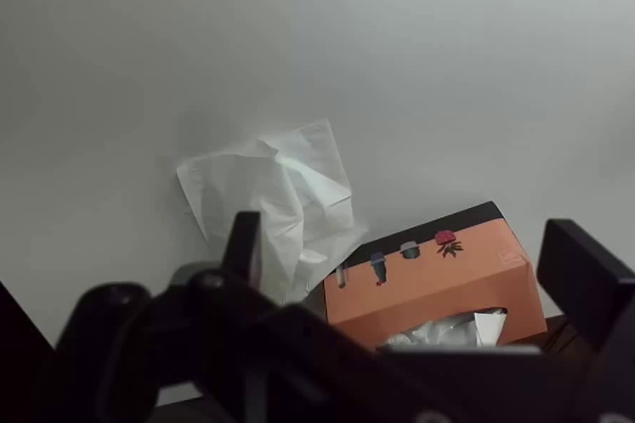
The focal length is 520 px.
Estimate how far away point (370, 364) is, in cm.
8.4
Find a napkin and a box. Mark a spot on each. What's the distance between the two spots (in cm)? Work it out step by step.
Napkin: at (296, 202), depth ≈ 60.4 cm
Box: at (423, 266), depth ≈ 61.3 cm
Difference in the image plane ≈ 16.7 cm
Depth difference = 61.3 - 60.4 = 0.9 cm
Straight-line distance = √(difference in the image plane² + depth difference²) = √(16.7² + 0.9²) = 16.7 cm
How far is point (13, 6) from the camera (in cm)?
51.8
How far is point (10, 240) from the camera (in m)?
0.665
